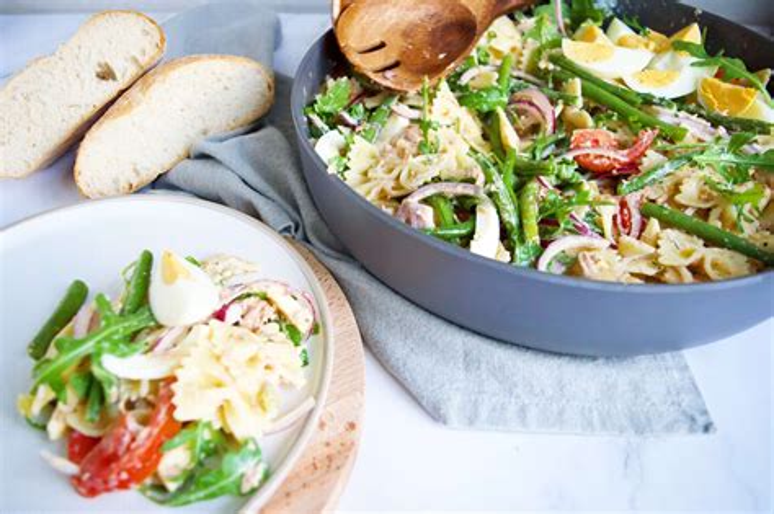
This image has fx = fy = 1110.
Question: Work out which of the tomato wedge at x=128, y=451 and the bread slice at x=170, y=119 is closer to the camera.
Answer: The tomato wedge is closest.

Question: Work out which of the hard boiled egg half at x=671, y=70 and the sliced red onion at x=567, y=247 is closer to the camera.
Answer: The sliced red onion is closest.

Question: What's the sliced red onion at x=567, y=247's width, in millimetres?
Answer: Just about 16 mm.

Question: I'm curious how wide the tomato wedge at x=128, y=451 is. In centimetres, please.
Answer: Best guess: 2.4 cm.

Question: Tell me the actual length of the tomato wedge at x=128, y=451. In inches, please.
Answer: close to 2.1 in

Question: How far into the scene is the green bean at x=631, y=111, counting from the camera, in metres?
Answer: The green bean at x=631, y=111 sits about 0.618 m away.

